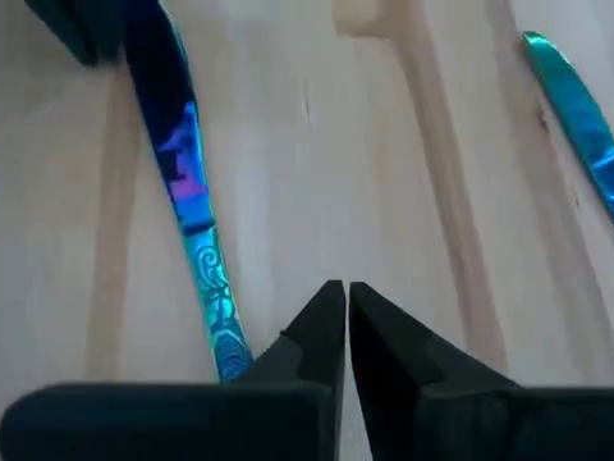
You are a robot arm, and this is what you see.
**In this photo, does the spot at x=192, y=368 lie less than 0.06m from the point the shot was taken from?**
No

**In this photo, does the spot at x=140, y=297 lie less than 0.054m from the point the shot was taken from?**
No

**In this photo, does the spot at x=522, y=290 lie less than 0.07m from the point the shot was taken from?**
No

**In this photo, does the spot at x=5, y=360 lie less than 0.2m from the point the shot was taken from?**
Yes

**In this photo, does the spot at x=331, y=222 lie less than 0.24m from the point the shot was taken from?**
Yes

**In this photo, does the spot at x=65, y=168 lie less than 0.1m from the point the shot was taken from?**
No

